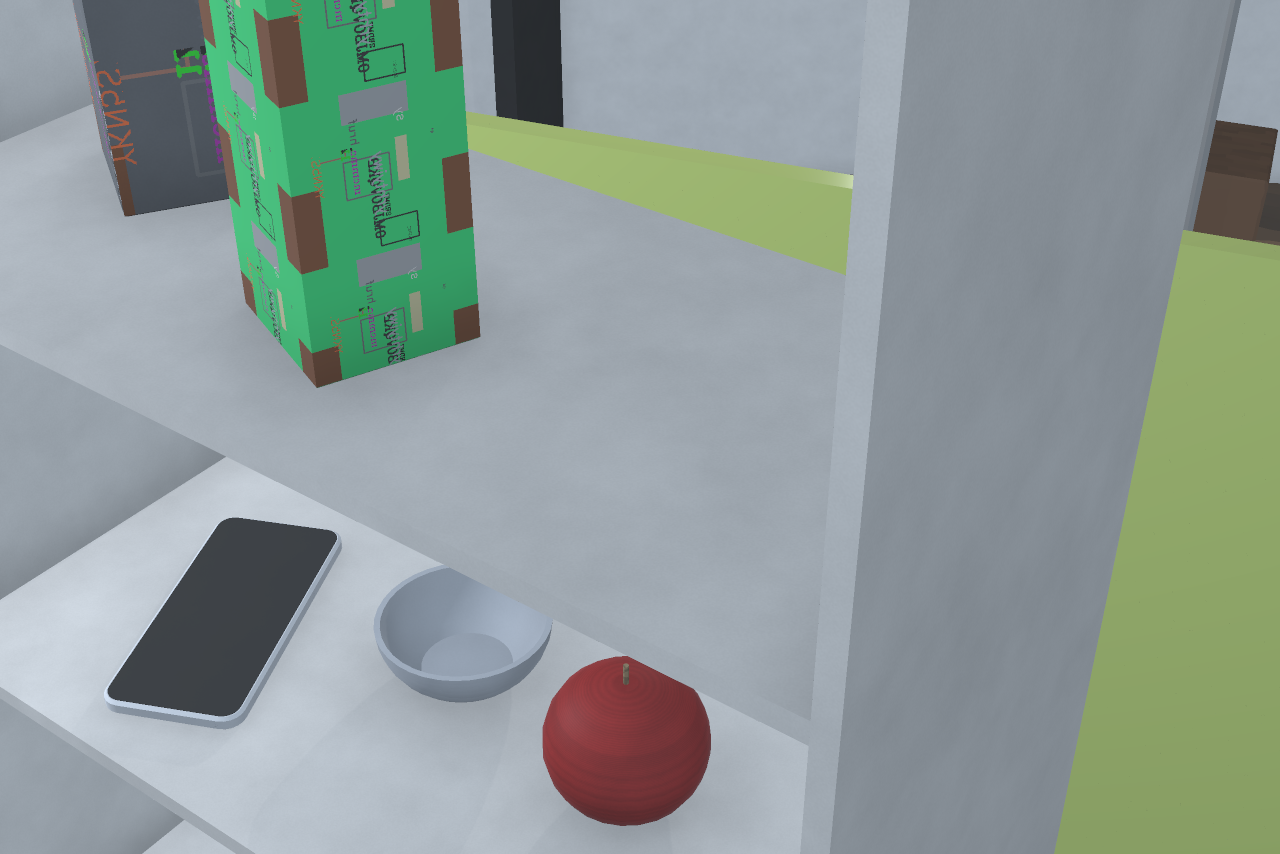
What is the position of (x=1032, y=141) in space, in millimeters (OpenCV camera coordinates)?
(101, -74, 435)

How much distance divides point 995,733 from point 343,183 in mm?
303

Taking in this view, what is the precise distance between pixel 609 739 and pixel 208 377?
23.0 cm

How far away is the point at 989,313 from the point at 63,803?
2.354ft

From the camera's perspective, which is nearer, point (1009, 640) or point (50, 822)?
point (1009, 640)

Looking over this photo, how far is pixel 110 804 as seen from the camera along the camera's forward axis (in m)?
1.006

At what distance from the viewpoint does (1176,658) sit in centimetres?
124.0

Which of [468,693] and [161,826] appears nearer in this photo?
[468,693]

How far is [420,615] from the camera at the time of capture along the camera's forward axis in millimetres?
847

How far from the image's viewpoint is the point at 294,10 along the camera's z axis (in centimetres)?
53.7

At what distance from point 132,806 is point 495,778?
35.1cm

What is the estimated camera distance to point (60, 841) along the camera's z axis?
3.218 ft

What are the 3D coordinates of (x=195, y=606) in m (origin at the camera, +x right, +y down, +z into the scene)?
(-0.228, 0.092, 0.864)

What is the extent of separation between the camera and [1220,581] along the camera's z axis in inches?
46.86

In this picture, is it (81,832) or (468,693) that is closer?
(468,693)

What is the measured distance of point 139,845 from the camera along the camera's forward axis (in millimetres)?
1040

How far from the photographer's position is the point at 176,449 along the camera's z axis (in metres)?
0.950
